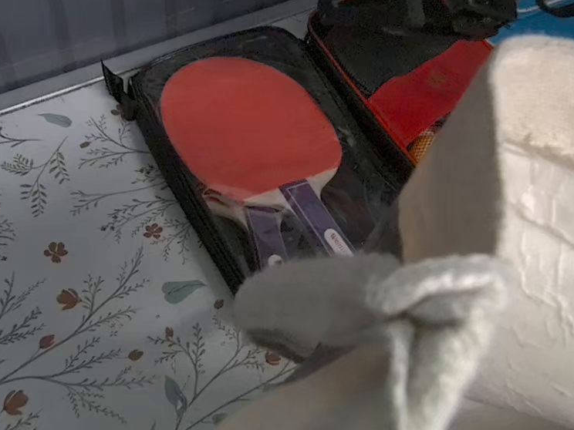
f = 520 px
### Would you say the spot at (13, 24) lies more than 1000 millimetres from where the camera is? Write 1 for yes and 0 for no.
0

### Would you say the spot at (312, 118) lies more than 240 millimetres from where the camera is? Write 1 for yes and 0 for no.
1

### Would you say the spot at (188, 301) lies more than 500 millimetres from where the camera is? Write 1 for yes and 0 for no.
0

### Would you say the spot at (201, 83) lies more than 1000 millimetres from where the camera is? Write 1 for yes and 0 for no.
0

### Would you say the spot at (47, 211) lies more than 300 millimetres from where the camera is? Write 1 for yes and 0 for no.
1

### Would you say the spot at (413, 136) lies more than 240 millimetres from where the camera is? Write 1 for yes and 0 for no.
1

